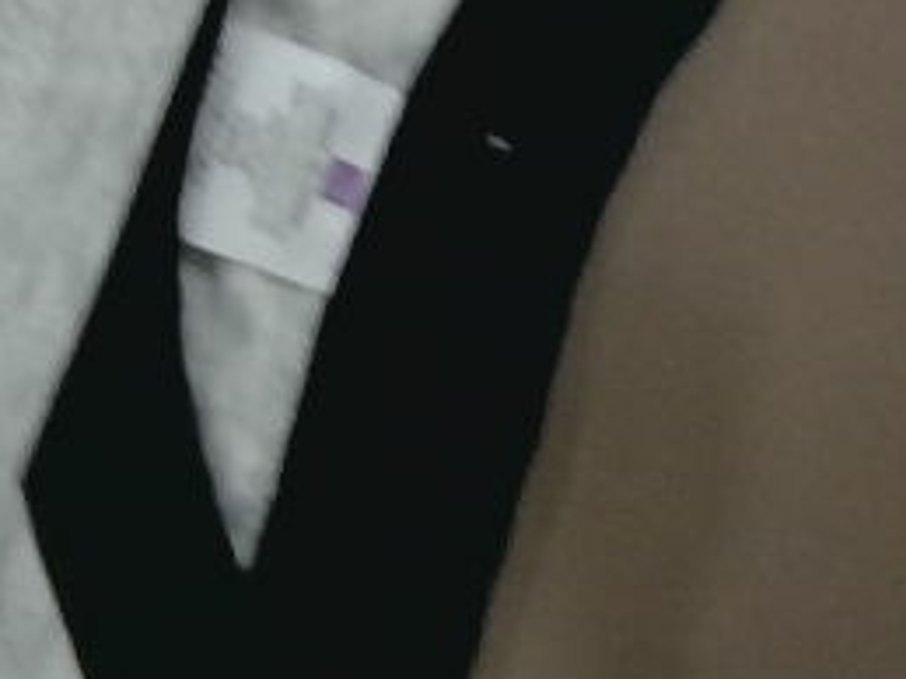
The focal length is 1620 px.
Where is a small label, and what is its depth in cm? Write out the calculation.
Location: (292, 131)
Opposite edges: (243, 261), (317, 53)
Size in pixels = sqrt((317 - 243)**2 + (261 - 53)**2) = 221 px
True size ~ 2.6 cm
Depth = focal length * true size / size in pixels = 1620 * 2.6 / 221 = 19.1 cm
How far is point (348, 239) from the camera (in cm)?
19.0
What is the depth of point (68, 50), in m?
0.181
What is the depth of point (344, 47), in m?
0.191
